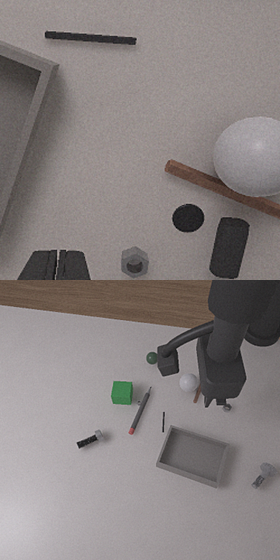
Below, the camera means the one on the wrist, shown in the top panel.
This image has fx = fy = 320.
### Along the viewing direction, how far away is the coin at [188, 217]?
199 mm

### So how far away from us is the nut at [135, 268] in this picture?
203 mm

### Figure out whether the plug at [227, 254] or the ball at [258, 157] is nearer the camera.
the ball

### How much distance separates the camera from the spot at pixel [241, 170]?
157 mm

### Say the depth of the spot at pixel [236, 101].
185 mm

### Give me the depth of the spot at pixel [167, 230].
202 mm

